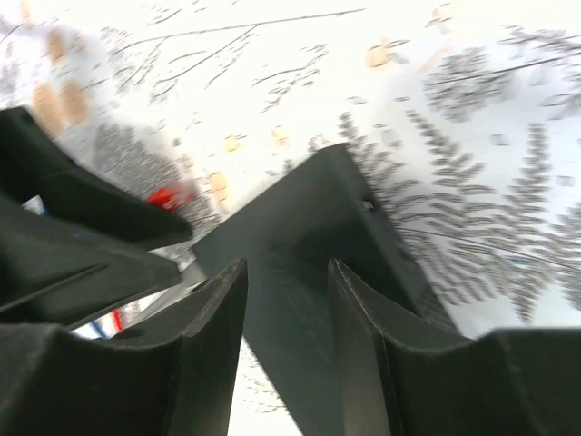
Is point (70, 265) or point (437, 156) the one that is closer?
point (437, 156)

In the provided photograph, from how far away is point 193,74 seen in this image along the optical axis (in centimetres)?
19.2

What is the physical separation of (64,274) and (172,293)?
94 millimetres

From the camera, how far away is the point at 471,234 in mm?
144

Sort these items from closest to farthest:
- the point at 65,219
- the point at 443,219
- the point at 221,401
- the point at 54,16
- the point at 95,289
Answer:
the point at 221,401 → the point at 443,219 → the point at 95,289 → the point at 65,219 → the point at 54,16

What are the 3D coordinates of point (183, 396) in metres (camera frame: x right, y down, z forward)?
(-0.019, 0.032, 0.064)

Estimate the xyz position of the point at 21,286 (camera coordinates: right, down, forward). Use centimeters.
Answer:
(-12.6, 3.0, 16.4)

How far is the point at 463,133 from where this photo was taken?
0.135 meters

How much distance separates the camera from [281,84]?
0.167 meters

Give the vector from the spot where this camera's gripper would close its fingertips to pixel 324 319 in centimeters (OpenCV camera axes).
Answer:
(1.7, 2.6, 1.6)

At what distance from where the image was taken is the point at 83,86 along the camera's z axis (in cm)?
24.5

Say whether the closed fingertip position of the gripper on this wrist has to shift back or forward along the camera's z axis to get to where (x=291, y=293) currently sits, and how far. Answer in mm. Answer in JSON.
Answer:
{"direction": "forward", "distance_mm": 23}

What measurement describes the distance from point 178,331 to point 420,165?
0.114 m

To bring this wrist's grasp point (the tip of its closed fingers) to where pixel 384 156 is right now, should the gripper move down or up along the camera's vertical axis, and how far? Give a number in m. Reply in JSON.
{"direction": "up", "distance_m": 0.047}

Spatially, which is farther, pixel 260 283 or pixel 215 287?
pixel 260 283

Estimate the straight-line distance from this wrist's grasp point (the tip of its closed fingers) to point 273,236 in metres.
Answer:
0.024

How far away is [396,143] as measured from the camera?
0.149 m

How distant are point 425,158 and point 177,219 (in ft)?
0.486

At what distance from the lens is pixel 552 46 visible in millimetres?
115

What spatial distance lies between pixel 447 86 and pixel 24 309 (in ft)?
0.690

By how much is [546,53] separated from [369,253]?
90mm

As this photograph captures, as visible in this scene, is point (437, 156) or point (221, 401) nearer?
point (221, 401)

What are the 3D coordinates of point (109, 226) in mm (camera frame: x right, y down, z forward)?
(-109, 3, 214)

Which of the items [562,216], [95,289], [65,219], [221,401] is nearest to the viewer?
[221,401]

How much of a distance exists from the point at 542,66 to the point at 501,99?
0.014 meters

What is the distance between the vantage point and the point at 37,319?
17.2 centimetres

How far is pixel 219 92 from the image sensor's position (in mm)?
187
